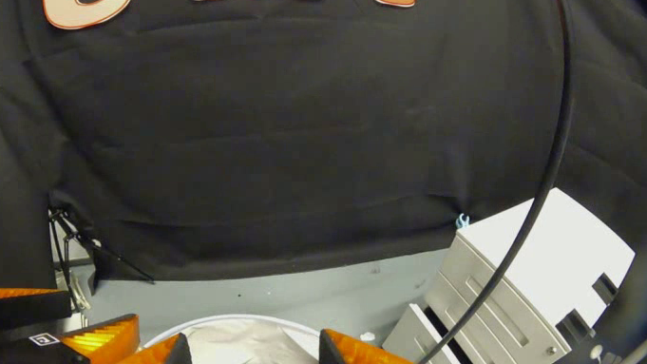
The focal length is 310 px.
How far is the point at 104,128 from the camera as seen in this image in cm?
66.6

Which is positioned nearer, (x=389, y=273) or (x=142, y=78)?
(x=142, y=78)

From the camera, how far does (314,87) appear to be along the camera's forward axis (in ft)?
2.660

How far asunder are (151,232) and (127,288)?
424 mm

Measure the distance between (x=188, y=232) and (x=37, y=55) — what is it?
0.832 meters

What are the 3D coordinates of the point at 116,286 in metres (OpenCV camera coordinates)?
(-0.884, 0.528, 1.030)

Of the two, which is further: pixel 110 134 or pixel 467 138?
pixel 467 138

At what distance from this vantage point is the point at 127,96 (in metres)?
0.650

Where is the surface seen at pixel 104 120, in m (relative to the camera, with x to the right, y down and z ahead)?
(-0.580, -0.205, 0.656)

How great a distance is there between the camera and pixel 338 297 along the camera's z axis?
3.589ft

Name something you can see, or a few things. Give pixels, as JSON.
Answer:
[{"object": "white drawer cabinet", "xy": [521, 303]}]

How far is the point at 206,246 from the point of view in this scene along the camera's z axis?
101.4 centimetres

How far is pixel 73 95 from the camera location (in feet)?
1.915

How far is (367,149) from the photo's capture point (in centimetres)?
97.8

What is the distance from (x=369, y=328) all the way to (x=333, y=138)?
0.747 metres

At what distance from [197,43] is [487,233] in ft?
2.808

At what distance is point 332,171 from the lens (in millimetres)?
980

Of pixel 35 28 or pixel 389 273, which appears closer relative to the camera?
pixel 35 28
